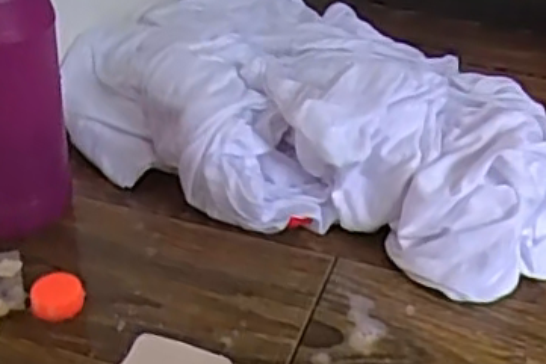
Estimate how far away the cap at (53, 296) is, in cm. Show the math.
Edges: (29, 296), (85, 296)
Actual span ≈ 3.5 cm
Span in the image = 85 - 29 = 56 px
Focal length ≈ 840 px
Distance from the camera = focal length * actual span / span in the image = 840 * 3.5 / 56 = 52.5 cm
